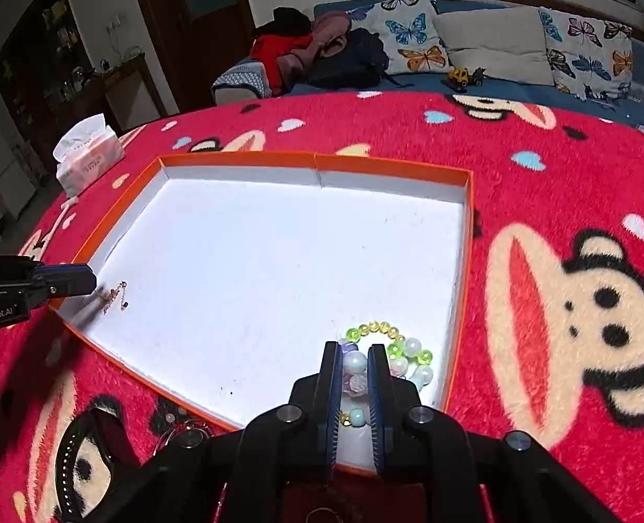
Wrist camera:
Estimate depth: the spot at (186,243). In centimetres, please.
24.1
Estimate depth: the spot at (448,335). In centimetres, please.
15.4
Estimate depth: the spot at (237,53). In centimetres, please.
190.2
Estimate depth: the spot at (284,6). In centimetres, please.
145.2
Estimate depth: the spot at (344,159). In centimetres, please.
22.6
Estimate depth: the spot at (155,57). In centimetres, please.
183.3
